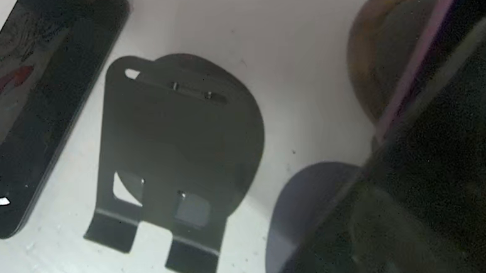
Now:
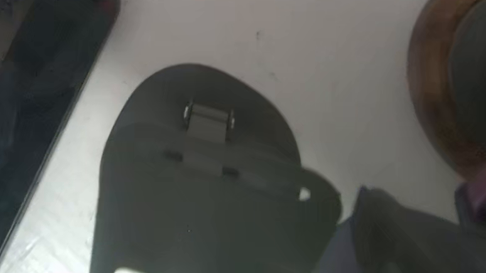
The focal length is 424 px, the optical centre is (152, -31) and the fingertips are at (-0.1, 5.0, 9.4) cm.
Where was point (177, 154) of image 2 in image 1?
[147, 76]
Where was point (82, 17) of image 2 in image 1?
[100, 19]
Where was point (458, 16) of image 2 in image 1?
[383, 14]
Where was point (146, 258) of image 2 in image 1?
[135, 162]
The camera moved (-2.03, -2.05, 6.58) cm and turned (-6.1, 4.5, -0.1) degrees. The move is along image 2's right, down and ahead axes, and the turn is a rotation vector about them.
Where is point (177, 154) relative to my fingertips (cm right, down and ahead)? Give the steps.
In image 1: (147, 76)
Lens distortion: small
With the camera's turn undone = (147, 76) rotated by (6.1, -4.5, 0.1) degrees = (114, 29)
Shift in y = 29 - 154 = -125 px
Pixels from centre = 29 - (-31) = 60 px
Depth = (focal length × move down - pixels from centre × move ahead) / shift = (424 × (-2.05) - 60 × 6.58) / (-125) = (-869.2 - 394.8) / (-125) = -1264 / (-125) = 10.1 cm
Right of the camera ≈ 0.6 cm
Down from the camera ≈ 4.1 cm
From the fingertips = (right, down, depth) - fingertips = (0.6, 4.1, 10.1) - (-0.1, 5.0, 9.4) = (0.7, -0.9, 0.7) cm
Between the fingers? maybe
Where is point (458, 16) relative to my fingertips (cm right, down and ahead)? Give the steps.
In image 1: (383, 14)
Lens distortion: small
With the camera's turn undone = (383, 14) rotated by (6.1, -4.5, 0.1) degrees = (340, -32)
Shift in x = 340 - 458 = -118 px
Pixels from centre = 340 - 152 = 188 px
Depth = (focal length × move right - pixels from centre × move ahead) / shift = (424 × (-2.03) - 188 × 6.58) / (-118) = (-860.72 - 1237.04) / (-118) = -2097.76 / (-118) = 17.8 cm
Right of the camera ≈ 12.9 cm
Down from the camera ≈ 1.8 cm
From the fingertips = (right, down, depth) - fingertips = (12.9, 1.8, 17.8) - (-0.1, 5.0, 9.4) = (13.0, -3.2, 8.4) cm
Between the fingers? no
